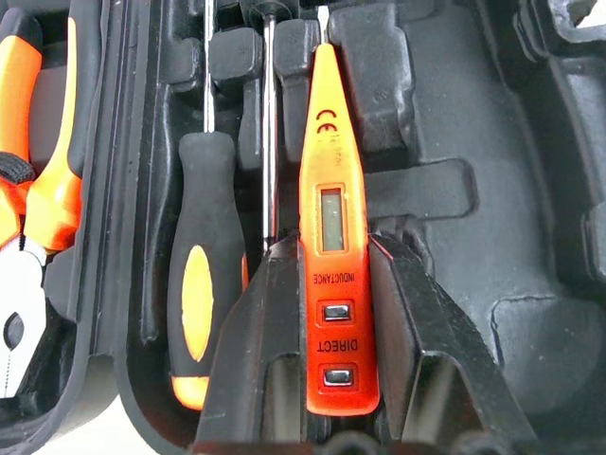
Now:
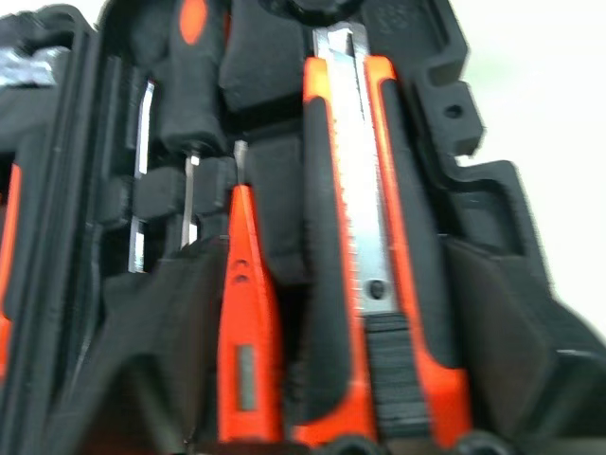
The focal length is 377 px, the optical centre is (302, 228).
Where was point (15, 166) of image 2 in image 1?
[71, 19]
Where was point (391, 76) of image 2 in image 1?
out of view
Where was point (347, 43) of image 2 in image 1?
out of view
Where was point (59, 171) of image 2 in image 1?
[123, 25]
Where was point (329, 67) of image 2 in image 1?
out of view
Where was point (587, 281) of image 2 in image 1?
out of view
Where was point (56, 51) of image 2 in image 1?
out of view
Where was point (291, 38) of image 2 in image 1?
out of view
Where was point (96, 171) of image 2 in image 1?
[162, 30]
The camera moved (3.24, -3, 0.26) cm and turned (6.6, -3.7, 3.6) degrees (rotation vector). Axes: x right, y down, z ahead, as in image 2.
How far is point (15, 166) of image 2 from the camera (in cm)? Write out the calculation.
Same point in image 1: (71, 19)
Lens distortion: small
Without the rotation = (71, 19) rotated by (-6.6, 3.7, -3.6) degrees = (104, 91)
Shift in x = 104 - 15 = 89 px
Pixels from centre = 104 - 302 = -198 px
Depth = (focal length * move right - pixels from centre * move ahead) / shift = (377 * 3.24 - (-198) * 0.26) / 89 = (1221.48 - (-51.48)) / 89 = 1272.96 / 89 = 14.3 cm
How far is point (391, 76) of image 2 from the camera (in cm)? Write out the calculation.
Same point in image 1: out of view, so can't triangulate
Estimated depth ≈ 11.4 cm
